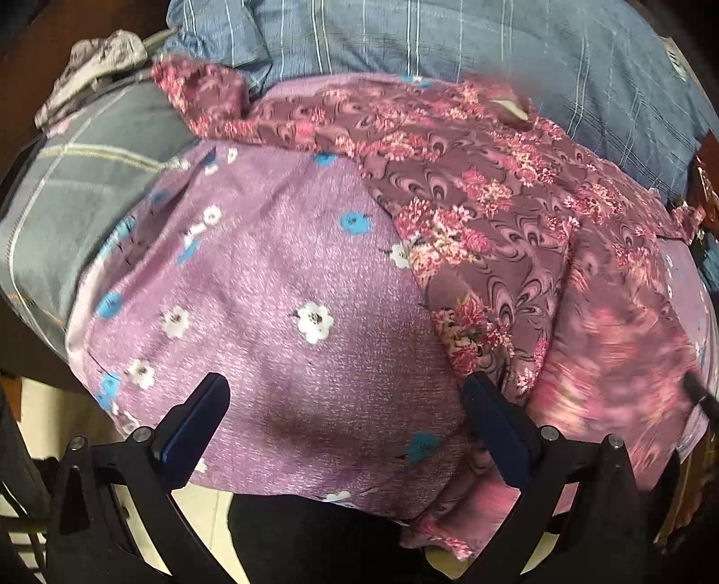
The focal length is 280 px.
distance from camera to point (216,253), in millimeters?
183 millimeters
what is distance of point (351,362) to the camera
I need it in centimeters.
15.7 centimeters
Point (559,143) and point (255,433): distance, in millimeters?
510 millimeters
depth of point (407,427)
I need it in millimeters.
146 millimeters
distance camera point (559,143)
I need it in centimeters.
28.5 centimeters
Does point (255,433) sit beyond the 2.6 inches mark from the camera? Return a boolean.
True
